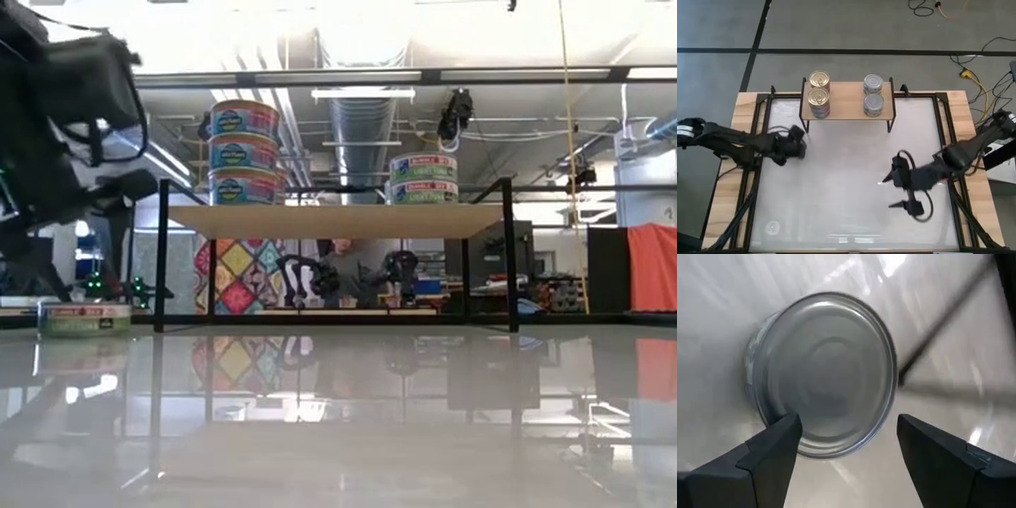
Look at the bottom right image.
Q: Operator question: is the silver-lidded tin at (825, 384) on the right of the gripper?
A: no
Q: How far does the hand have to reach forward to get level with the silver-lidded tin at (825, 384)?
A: 7 mm or so.
